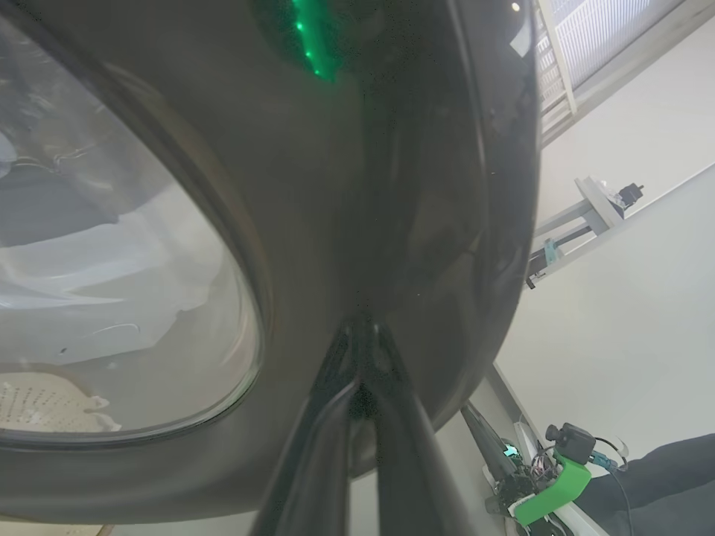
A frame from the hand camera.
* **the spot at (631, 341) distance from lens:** 1143 millimetres.
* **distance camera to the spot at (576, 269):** 1275 millimetres.
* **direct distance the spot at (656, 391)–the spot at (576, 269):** 452 millimetres.
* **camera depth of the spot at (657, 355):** 1097 millimetres.
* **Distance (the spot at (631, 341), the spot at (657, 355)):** 78 millimetres.
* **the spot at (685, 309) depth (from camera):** 1063 millimetres.
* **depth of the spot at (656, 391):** 1088 millimetres.
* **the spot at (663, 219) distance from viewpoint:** 1120 millimetres.
